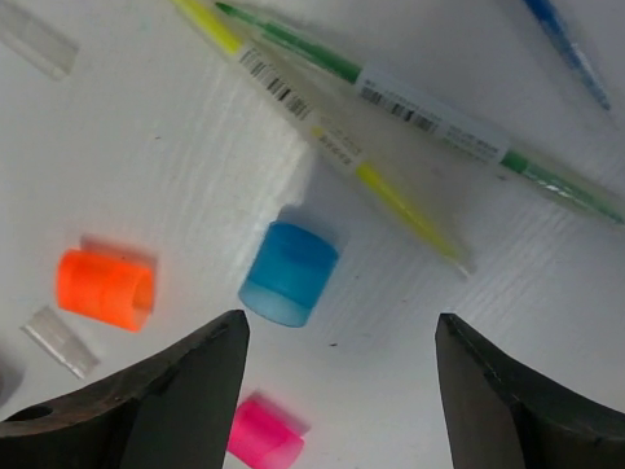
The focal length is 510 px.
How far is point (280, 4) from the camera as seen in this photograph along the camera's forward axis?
15.2cm

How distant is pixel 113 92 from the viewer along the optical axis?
174 millimetres

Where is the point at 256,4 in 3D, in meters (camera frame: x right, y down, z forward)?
(-0.016, -0.067, 0.153)

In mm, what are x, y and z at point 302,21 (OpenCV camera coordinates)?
(-3, -62, 152)

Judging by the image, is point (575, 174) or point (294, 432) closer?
point (575, 174)

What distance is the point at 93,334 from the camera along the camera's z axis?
8.63 inches

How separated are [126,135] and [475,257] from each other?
0.411 feet

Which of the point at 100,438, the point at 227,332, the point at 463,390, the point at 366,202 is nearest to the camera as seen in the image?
the point at 100,438

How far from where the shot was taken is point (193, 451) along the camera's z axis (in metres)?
0.10

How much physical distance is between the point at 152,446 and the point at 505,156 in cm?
12.3

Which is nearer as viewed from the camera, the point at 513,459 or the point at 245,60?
the point at 513,459

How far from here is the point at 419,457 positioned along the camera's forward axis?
0.691 ft

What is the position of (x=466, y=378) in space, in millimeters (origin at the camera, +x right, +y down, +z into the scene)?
(33, 31, 104)

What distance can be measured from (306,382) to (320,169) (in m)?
0.09

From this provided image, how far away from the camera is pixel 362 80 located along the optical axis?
0.489 ft

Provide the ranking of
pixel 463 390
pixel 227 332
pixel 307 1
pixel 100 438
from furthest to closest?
pixel 307 1, pixel 227 332, pixel 463 390, pixel 100 438

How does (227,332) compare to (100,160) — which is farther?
(100,160)

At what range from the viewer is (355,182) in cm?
16.8

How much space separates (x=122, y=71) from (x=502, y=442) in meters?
0.16

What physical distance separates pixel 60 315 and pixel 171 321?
0.05 metres

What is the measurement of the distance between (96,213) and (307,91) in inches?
3.66

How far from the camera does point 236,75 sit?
0.16 meters

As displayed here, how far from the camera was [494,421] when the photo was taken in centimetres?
8.1
